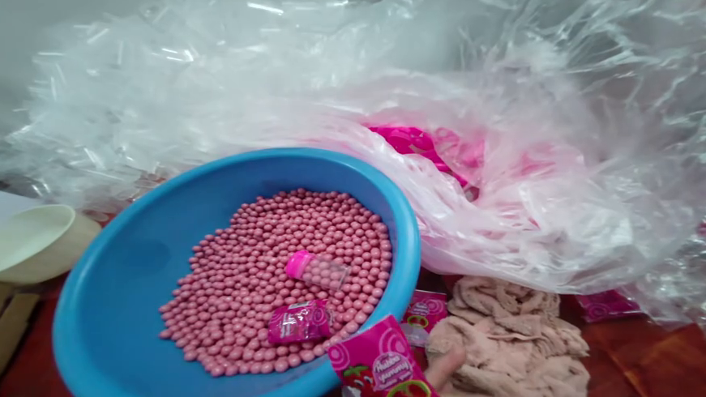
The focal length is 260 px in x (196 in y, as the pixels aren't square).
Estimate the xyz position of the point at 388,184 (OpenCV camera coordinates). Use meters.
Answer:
(0.035, -0.017, 0.246)

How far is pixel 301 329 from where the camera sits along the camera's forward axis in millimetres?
212

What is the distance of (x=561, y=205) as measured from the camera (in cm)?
20.0

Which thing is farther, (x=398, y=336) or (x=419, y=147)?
(x=419, y=147)

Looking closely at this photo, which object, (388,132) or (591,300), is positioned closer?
(591,300)

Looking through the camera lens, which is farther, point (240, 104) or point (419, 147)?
point (419, 147)

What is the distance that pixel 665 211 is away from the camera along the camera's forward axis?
163 millimetres

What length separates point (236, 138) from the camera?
1.094 feet

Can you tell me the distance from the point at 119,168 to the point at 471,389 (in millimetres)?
646

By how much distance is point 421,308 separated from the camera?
0.250 meters

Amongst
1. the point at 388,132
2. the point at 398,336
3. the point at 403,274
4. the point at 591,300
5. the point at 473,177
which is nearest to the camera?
the point at 398,336

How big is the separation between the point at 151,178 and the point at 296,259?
382 millimetres

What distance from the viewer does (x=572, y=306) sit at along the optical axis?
0.717ft

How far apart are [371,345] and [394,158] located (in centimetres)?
22.0

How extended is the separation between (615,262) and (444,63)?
1.029 ft

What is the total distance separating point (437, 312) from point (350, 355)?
174mm

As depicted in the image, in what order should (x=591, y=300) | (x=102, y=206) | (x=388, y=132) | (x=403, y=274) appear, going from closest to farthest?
(x=403, y=274), (x=591, y=300), (x=388, y=132), (x=102, y=206)

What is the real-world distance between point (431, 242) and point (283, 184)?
0.755 ft

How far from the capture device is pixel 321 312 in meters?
0.212

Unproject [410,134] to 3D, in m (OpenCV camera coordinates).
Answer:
(0.087, -0.126, 0.392)

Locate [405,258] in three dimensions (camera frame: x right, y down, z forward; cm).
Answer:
(4.1, 6.3, 19.1)

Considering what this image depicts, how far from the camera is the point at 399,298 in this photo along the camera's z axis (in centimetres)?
17.0

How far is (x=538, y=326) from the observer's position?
19.3cm
